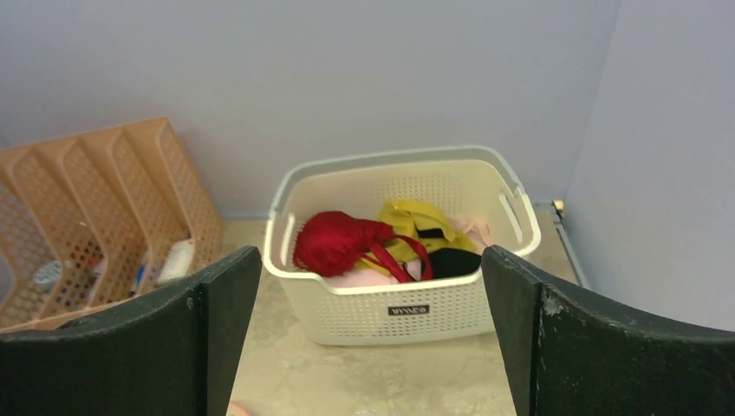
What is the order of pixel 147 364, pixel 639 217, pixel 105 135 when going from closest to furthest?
pixel 147 364 → pixel 639 217 → pixel 105 135

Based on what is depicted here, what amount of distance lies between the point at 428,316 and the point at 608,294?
1.074ft

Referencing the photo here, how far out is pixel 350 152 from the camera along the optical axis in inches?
29.95

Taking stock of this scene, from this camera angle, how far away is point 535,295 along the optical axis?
101 mm

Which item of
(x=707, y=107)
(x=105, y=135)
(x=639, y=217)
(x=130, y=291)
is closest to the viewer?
(x=707, y=107)

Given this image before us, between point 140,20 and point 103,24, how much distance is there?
70 mm

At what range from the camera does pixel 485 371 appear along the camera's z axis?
544 millimetres

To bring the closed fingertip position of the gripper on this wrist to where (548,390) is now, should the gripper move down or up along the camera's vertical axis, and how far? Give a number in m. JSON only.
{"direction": "down", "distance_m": 0.029}

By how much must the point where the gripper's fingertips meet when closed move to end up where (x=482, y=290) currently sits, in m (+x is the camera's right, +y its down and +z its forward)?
(0.143, 0.086, 0.340)

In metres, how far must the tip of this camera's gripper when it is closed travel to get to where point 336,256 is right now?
0.464

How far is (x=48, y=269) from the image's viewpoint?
69.7 centimetres

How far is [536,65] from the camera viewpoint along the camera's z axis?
626 millimetres

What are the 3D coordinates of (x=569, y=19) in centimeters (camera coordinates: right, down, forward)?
(30.5, -30.2, 57.7)

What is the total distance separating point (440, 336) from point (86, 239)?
0.724 m

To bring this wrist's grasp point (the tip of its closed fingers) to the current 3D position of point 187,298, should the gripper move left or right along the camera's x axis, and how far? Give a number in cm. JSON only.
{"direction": "left", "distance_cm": 4.5}

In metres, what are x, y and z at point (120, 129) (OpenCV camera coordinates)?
(-0.460, -0.151, 0.669)

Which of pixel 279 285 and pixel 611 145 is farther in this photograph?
pixel 279 285

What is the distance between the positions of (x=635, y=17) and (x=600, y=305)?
2.013 ft

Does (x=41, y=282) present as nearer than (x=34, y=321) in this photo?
No

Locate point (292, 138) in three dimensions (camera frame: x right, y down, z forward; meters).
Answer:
(-0.163, -0.149, 0.748)

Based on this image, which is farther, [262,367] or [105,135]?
[105,135]

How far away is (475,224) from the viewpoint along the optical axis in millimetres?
705

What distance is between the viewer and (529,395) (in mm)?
106

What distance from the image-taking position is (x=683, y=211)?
0.435 meters

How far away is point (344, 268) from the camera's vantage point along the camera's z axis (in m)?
0.611

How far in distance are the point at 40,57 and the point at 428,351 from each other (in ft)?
2.820

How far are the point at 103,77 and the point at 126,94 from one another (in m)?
0.046
